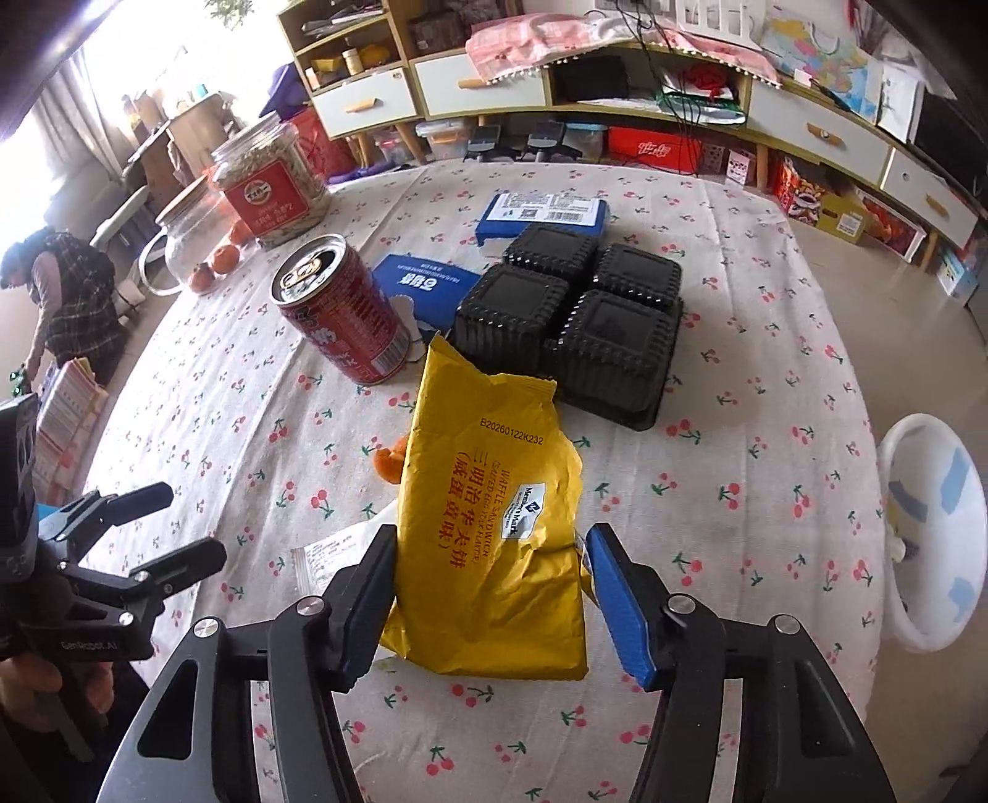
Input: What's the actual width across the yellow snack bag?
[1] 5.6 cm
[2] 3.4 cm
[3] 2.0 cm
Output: 1
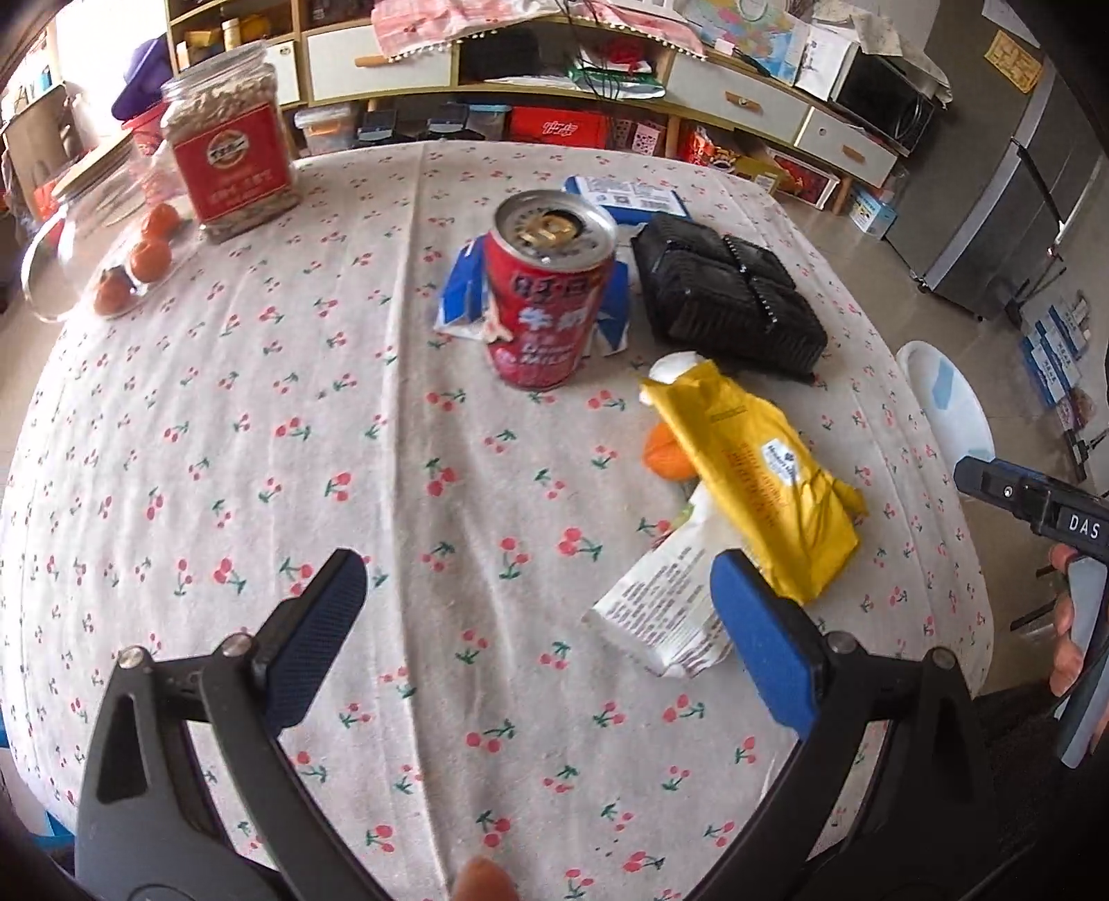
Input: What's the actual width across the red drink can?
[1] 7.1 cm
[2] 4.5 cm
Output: 2
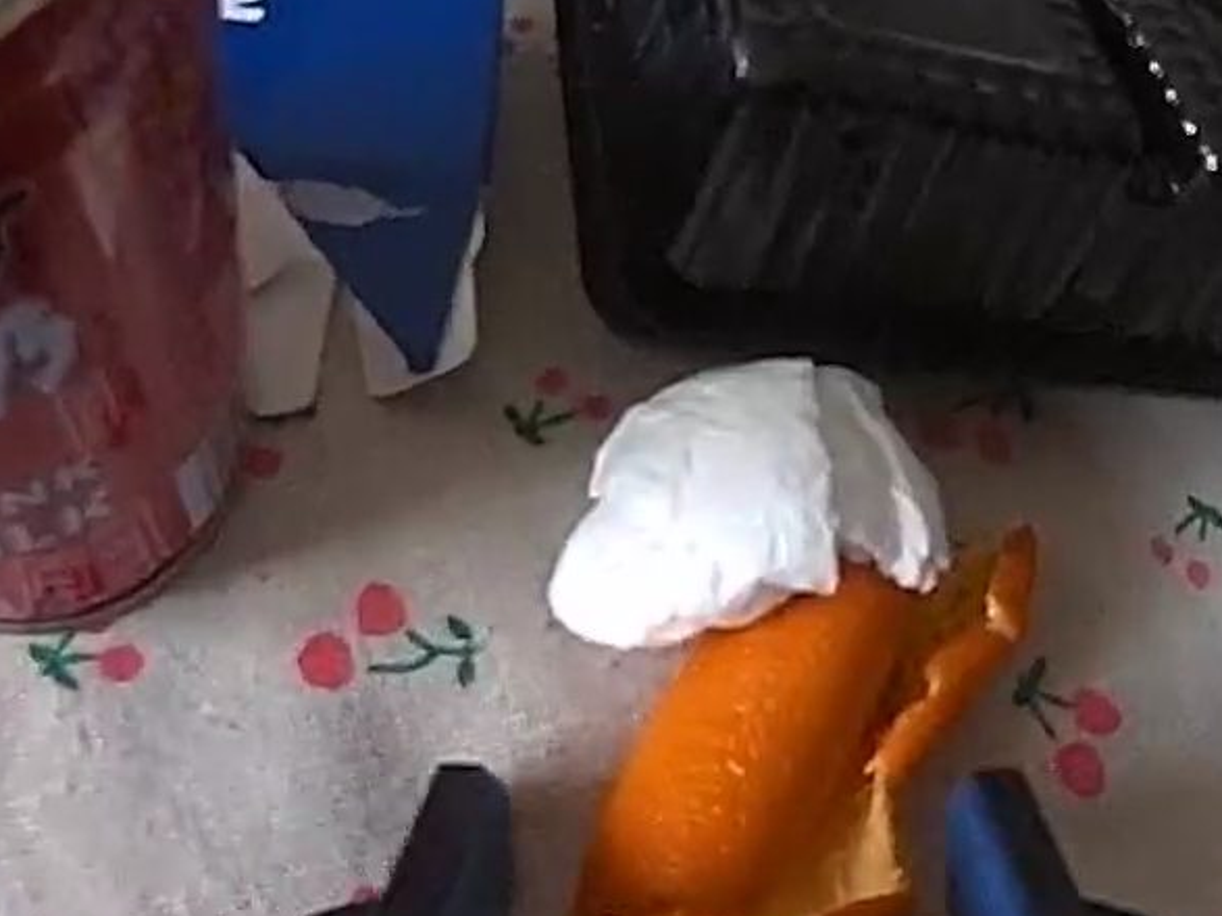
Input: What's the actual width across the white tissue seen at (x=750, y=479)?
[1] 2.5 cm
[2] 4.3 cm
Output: 1
